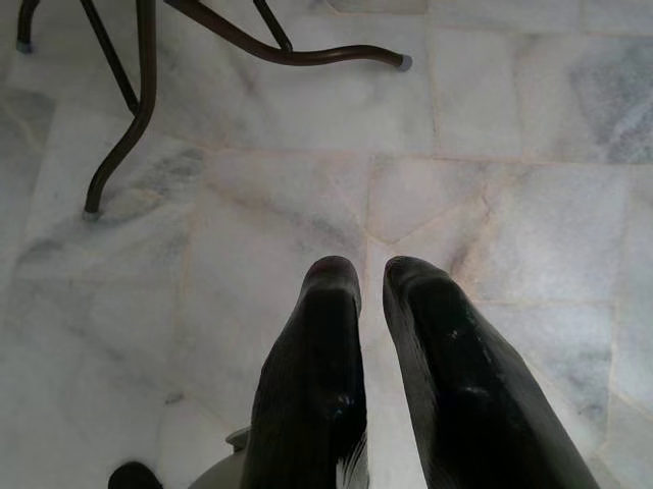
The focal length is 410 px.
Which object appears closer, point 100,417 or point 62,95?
point 100,417

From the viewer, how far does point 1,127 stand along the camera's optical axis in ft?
2.813

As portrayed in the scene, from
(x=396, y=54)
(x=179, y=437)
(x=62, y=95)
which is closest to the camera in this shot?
(x=179, y=437)

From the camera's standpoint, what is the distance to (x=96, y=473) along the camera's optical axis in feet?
2.145

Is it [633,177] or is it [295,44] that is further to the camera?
[295,44]

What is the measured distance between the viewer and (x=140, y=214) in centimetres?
75.5

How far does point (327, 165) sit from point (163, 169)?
0.310 metres

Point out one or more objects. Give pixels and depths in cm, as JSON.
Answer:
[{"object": "table legs", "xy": [135, 108], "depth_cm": 66.7}]

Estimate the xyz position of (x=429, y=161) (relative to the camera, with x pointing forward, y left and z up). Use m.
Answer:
(0.722, -0.180, 0.139)

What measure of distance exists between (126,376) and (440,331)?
2.436ft

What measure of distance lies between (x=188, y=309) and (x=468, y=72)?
2.173ft

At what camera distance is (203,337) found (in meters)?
0.684

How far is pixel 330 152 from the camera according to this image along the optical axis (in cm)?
74.5

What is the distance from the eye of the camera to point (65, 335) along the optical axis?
715 millimetres

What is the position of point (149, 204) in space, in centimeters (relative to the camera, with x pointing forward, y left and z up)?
(75.9, 32.6, 6.8)

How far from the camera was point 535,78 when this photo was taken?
0.753 meters

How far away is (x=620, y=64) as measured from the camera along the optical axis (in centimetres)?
74.9

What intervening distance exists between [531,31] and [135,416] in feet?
3.253
